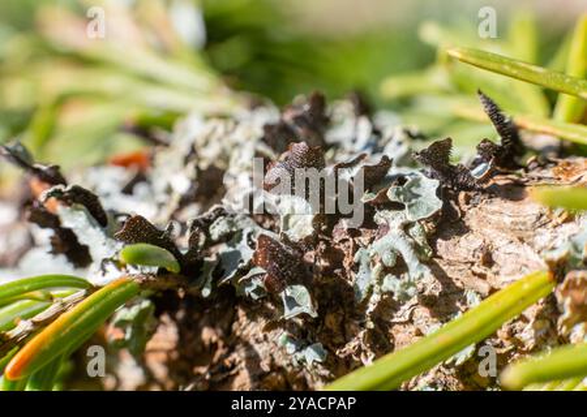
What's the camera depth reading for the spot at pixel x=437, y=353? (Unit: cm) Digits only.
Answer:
5.5
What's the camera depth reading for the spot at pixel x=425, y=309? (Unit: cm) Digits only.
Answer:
6.3
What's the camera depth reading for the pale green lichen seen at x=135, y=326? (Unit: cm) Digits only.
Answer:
7.0
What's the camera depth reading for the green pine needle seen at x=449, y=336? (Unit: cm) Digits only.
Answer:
5.5
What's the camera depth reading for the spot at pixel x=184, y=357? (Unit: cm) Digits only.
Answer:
7.2
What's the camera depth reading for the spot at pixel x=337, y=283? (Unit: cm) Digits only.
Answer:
6.5
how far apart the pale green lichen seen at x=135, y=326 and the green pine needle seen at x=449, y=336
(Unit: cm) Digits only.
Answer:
2.4
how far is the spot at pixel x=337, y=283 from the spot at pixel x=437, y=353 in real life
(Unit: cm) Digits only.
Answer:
1.2
